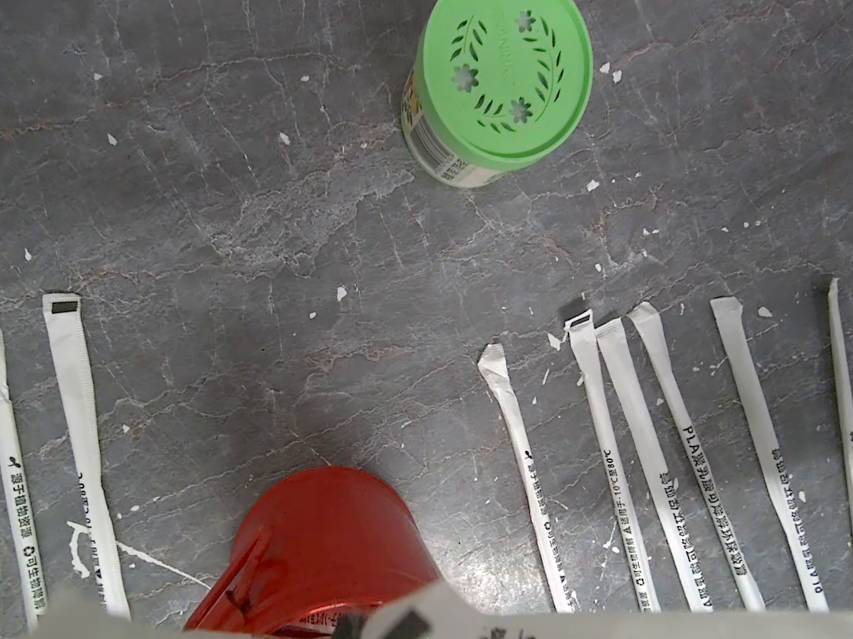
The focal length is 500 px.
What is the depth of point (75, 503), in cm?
21.9
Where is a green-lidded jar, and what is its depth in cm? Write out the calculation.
Pixel: (502, 75)
Edges: (418, 51), (585, 107)
Size in the image = √((585 − 418)² + (107 − 51)²) = 176 px
Physical size ≈ 6.8 cm
Depth = focal length × physical size / size in the image = 500 × 6.8 / 176 = 19.3 cm
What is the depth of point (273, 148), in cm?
22.2
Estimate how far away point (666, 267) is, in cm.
26.0
